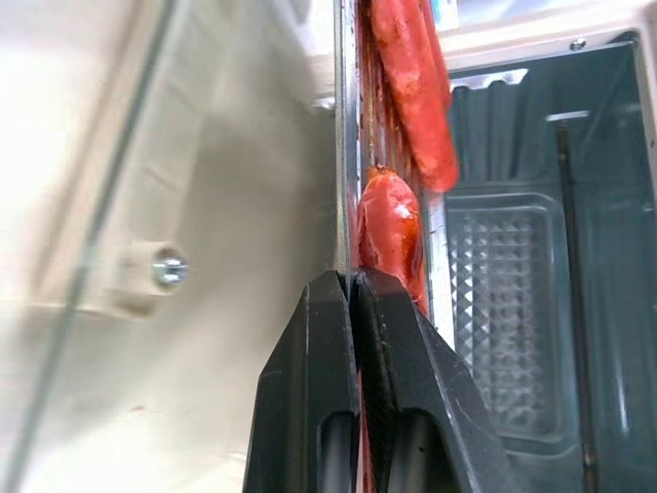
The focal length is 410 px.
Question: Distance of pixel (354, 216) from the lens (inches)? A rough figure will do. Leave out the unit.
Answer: 4

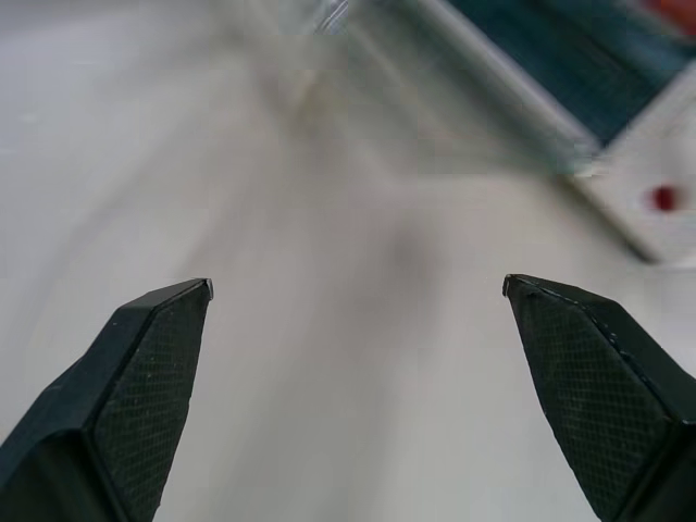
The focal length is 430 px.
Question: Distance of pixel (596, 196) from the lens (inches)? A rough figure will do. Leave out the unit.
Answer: 8

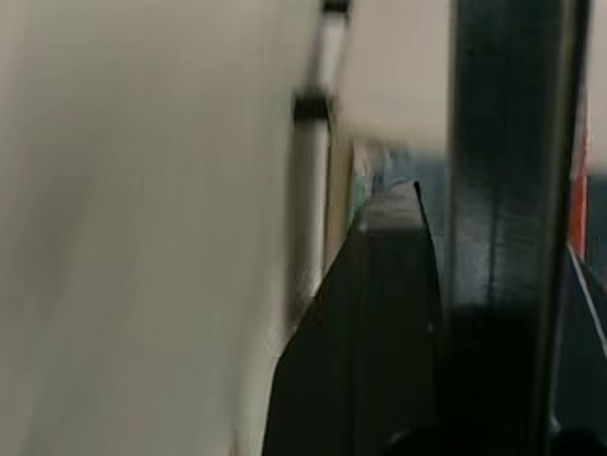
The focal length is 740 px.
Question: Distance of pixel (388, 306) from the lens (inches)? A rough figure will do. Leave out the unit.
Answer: 3

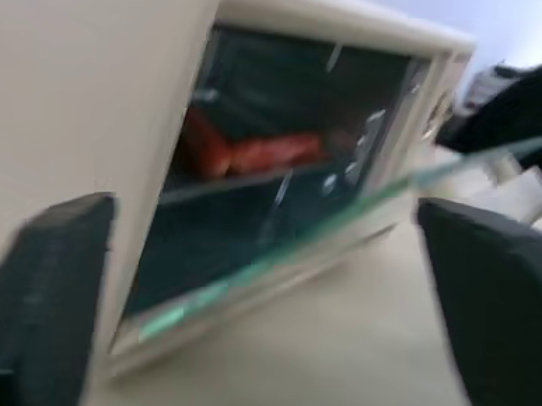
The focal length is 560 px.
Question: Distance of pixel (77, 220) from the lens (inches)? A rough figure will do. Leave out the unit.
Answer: 3

